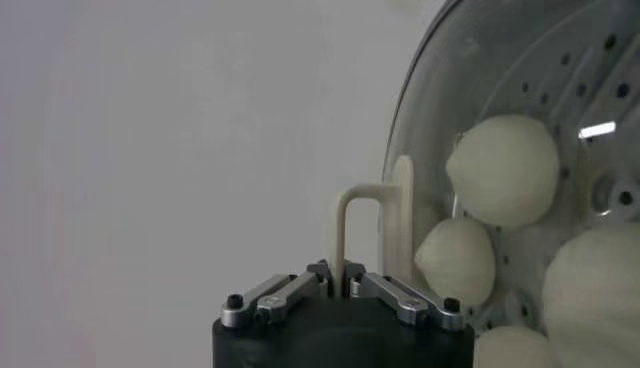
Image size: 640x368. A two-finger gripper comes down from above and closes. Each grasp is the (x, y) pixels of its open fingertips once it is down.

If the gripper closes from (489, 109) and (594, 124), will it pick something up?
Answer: No

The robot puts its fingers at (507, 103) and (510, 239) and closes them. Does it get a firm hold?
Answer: Yes

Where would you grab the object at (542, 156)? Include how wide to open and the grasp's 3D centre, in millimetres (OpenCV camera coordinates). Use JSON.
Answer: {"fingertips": [[502, 240], [518, 100]], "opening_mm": 87, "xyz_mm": [117, -8, 203]}

